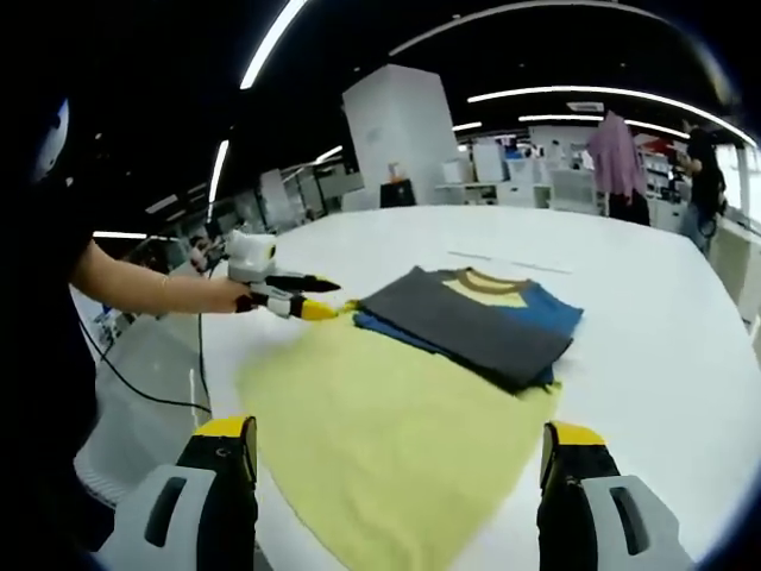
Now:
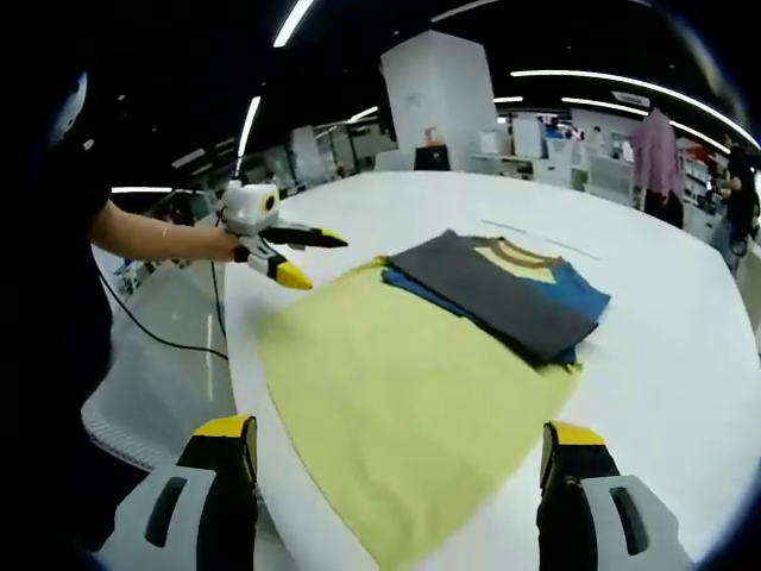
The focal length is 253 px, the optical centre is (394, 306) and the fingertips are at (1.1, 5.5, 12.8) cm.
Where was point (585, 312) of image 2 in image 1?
[558, 329]
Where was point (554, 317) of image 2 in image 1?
[527, 340]
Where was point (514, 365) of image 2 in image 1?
[491, 394]
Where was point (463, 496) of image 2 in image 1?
[457, 525]
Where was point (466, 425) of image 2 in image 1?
[451, 457]
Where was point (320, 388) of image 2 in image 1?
[305, 436]
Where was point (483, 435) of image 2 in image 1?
[469, 465]
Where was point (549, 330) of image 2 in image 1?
[523, 353]
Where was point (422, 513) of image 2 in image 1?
[418, 548]
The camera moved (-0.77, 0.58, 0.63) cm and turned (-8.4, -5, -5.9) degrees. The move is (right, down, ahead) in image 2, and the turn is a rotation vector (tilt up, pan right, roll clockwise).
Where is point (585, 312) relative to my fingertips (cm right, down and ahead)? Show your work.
Match in image 1: (558, 329)
Lens distortion: too large to triangulate
Depth ≈ 23.5 cm
Right of the camera ≈ 22.4 cm
Down from the camera ≈ 0.6 cm
From the fingertips = (right, down, depth) - fingertips = (22.4, 0.6, 23.5) - (1.1, 5.5, 12.8) = (21.3, -4.9, 10.7) cm
Is that point where the fingertips would close? no
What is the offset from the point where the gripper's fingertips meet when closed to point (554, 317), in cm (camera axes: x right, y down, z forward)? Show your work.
Match in image 1: (527, 340)
Lens distortion: too large to triangulate
Depth ≈ 23.8 cm
Right of the camera ≈ 17.6 cm
Down from the camera ≈ 1.1 cm
From the fingertips = (right, down, depth) - fingertips = (17.6, 1.1, 23.8) - (1.1, 5.5, 12.8) = (16.5, -4.4, 11.0) cm
Is that point where the fingertips would close? no
